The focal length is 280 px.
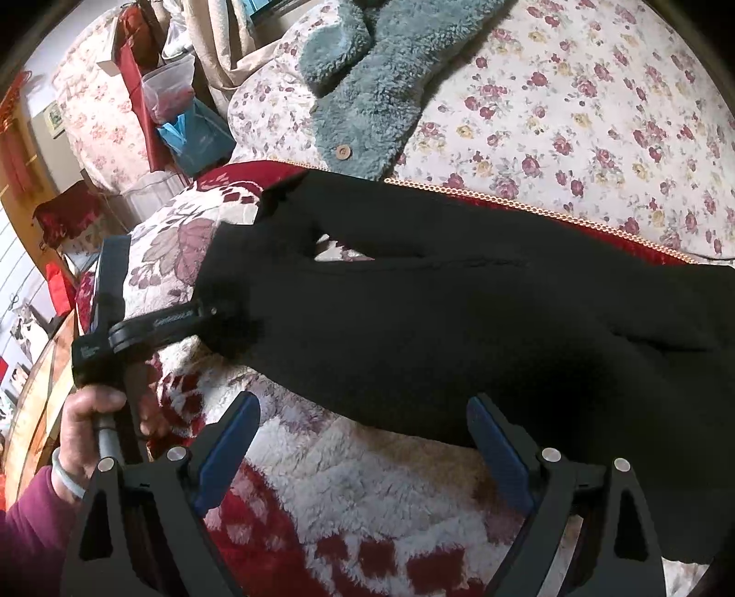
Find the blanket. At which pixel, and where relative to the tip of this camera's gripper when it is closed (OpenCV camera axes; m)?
[349,478], offset (-0.009, 0.063, 0.023)

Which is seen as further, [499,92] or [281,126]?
[281,126]

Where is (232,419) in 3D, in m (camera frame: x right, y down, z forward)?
(-0.048, 0.038, 0.091)

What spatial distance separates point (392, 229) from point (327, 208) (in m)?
0.109

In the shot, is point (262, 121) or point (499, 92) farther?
point (262, 121)

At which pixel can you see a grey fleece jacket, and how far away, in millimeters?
(368,97), 329 millimeters

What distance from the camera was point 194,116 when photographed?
1.984 feet

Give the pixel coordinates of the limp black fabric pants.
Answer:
(460, 312)

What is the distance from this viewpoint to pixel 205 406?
222 mm

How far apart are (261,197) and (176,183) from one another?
1001mm

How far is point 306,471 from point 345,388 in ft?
0.210

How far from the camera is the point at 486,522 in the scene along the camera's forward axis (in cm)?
11.2

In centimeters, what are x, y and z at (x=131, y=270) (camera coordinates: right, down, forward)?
(-37.9, -7.4, 34.3)

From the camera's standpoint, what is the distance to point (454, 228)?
263 mm

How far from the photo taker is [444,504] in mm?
127

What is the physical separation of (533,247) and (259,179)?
19.02 inches

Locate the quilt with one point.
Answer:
(574, 115)

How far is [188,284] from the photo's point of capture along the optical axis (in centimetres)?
36.2

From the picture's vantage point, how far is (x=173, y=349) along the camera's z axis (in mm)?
314

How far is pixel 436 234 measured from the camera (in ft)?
0.884

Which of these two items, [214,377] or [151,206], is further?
[151,206]
